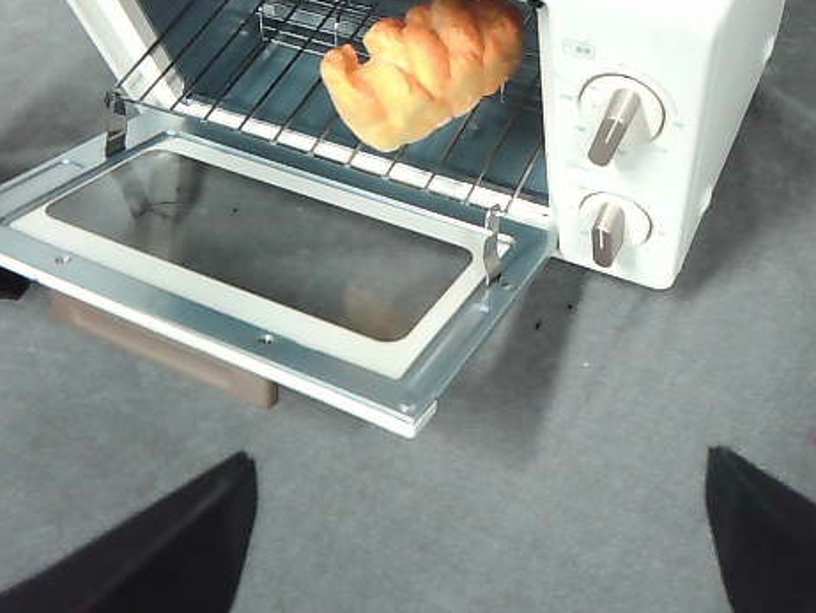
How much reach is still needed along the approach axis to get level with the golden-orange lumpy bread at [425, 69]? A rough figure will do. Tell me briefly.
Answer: Still 11 inches.
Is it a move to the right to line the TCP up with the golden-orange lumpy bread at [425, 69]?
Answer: no
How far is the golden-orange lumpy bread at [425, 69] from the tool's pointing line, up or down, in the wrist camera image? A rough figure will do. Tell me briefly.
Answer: 1 inch up in the wrist view.
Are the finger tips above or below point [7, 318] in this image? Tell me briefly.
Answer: In the image, the finger tips are below point [7, 318].
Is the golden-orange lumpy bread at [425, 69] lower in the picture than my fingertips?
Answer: No.
